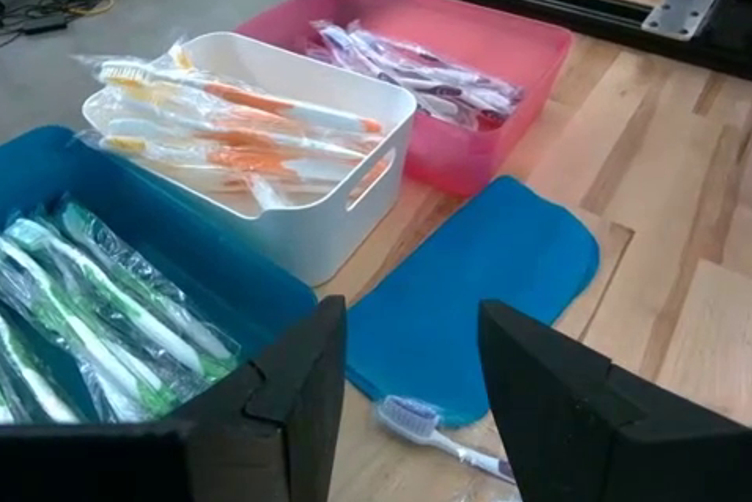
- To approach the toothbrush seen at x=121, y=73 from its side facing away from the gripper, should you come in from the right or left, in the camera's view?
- left
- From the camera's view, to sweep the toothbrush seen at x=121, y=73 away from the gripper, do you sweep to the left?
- yes
